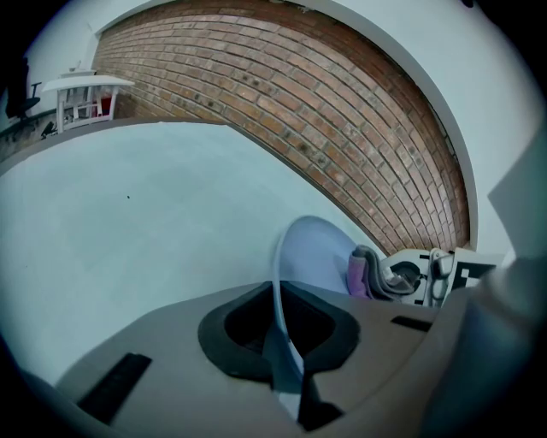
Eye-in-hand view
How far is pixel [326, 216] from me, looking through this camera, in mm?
323mm
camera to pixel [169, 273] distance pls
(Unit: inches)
3.1in
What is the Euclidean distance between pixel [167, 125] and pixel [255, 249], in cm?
31.9cm
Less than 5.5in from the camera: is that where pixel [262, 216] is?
no
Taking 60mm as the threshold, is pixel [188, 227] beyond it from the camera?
yes
